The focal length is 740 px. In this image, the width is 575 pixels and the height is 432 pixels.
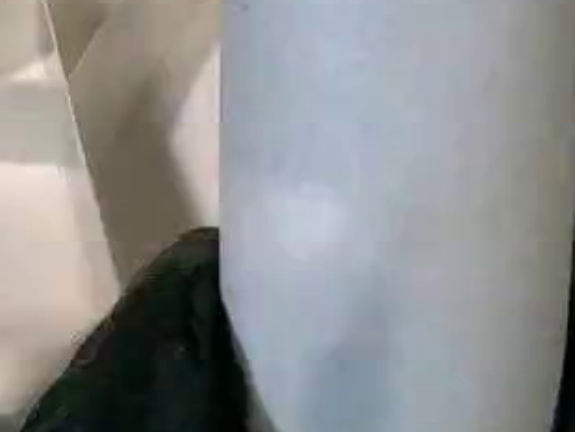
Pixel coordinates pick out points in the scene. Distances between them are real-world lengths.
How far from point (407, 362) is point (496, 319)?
10mm

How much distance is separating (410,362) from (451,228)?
1.4cm

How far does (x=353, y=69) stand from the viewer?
0.069 meters

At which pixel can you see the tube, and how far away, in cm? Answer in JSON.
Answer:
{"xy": [397, 164], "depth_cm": 7.0}

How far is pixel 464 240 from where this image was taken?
0.233ft

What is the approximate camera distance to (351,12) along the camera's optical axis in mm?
68

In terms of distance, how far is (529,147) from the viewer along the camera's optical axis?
7.2 centimetres

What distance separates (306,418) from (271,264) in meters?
0.016

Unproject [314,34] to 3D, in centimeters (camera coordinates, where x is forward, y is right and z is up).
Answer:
(7.0, 0.3, 1.8)

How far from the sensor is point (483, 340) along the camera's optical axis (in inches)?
2.88

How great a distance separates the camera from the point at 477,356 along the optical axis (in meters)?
0.073

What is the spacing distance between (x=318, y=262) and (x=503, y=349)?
0.021m

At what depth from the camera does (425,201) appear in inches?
2.76

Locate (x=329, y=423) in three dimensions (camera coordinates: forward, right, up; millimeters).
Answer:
(76, 4, -21)

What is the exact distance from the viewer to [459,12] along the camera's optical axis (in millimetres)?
67
